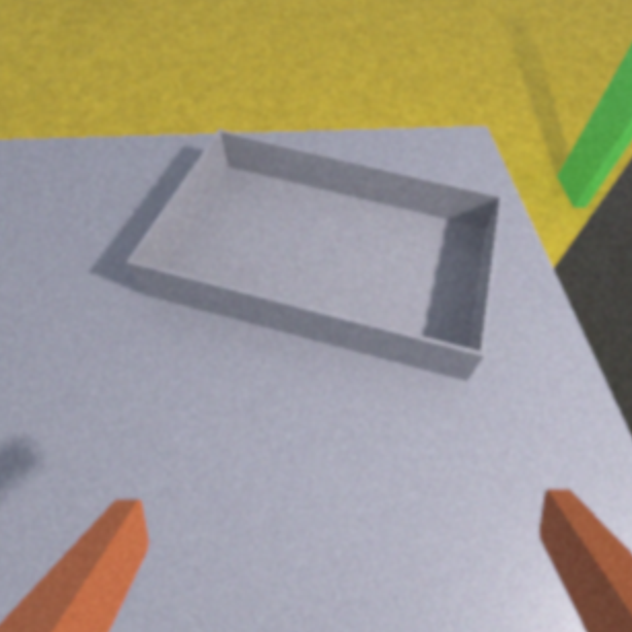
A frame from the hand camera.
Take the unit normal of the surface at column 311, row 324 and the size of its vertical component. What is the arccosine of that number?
~90°
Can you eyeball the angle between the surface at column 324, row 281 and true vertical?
~90°
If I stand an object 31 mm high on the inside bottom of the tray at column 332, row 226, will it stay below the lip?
yes
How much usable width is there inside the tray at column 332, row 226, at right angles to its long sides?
~187 mm
